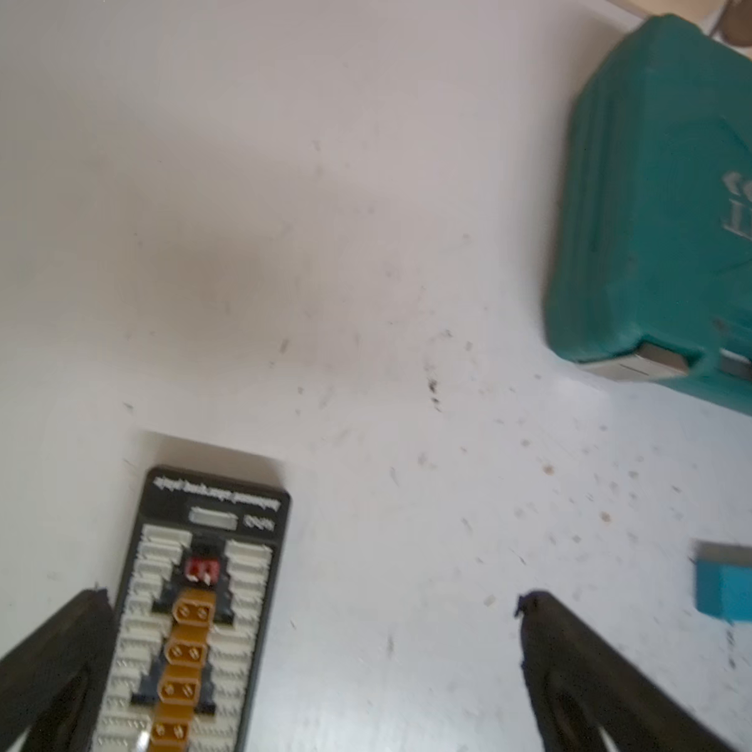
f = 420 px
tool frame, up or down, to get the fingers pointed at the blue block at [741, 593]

down

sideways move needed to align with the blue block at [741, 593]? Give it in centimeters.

25.2 cm right

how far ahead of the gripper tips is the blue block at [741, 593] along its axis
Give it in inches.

4.1 in

